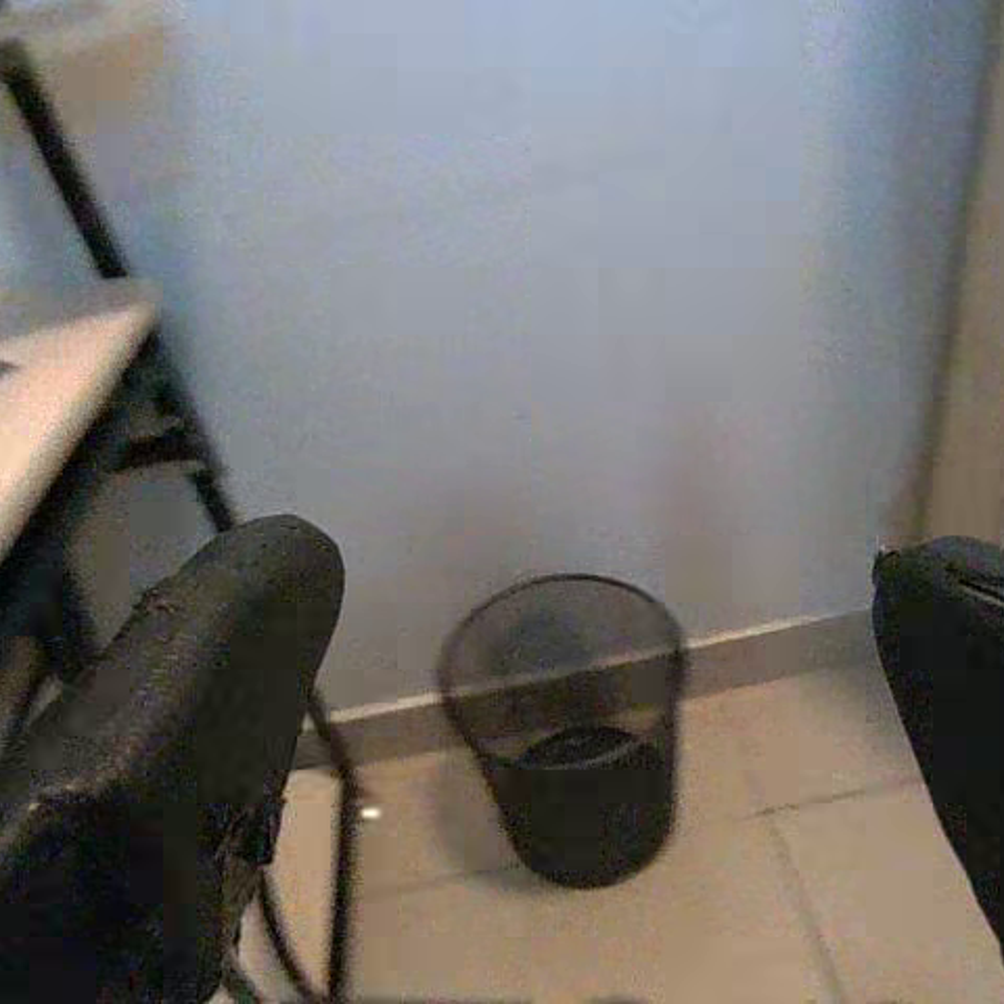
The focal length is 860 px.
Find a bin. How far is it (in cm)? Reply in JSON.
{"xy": [561, 720], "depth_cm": 102.5}
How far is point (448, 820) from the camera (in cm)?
98.6
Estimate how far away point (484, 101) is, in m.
0.675
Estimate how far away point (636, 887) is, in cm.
89.0
